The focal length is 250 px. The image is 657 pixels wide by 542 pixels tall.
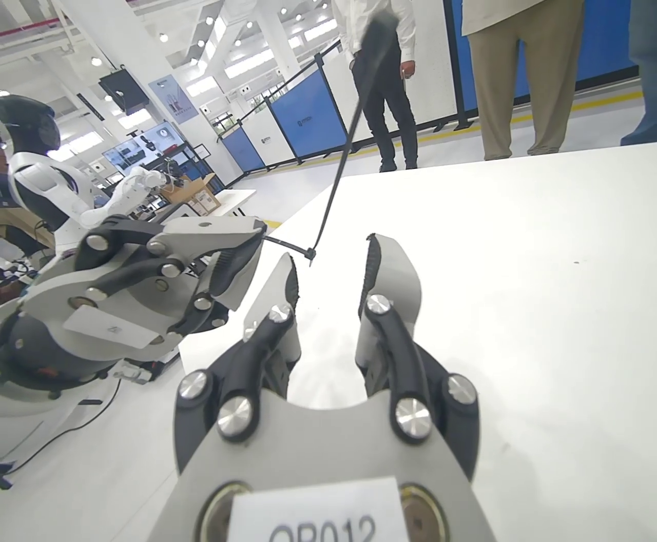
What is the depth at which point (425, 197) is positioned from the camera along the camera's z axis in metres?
0.416

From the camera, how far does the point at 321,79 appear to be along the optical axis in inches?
106.88

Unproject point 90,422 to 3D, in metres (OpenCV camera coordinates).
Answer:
(-1.590, 1.081, 1.468)

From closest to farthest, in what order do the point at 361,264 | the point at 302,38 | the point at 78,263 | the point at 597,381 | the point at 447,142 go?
the point at 78,263 → the point at 597,381 → the point at 361,264 → the point at 447,142 → the point at 302,38

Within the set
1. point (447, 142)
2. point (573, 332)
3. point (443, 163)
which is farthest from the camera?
point (447, 142)

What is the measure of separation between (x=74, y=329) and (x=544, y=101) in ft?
5.352

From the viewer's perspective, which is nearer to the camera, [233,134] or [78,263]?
[78,263]

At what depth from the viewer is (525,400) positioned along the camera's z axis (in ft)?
0.540

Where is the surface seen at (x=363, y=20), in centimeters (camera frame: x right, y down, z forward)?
(16.7, -132.6, 128.4)

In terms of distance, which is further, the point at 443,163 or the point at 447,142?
the point at 447,142

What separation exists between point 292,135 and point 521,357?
13.354ft

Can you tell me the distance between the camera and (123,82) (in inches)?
142.87

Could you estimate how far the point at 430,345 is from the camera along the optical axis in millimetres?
222

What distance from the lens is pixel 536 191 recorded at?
30.8cm

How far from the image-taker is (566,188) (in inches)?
11.39

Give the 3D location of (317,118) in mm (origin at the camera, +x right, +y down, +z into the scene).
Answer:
(-197, -1898, 3124)

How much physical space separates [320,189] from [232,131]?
117.40 inches

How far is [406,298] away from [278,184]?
3.734 meters

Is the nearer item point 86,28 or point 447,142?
point 447,142

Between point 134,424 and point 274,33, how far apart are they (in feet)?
19.302

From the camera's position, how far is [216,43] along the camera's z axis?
4.415m

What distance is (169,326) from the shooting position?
0.147m

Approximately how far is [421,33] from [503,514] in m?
2.703
